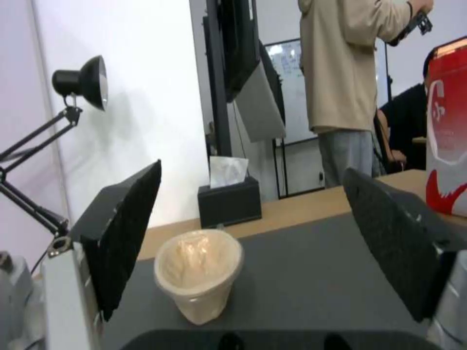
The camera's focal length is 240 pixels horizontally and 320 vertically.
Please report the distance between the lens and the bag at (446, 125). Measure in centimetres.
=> About 49.4 cm
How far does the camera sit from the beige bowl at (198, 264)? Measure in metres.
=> About 0.484 m
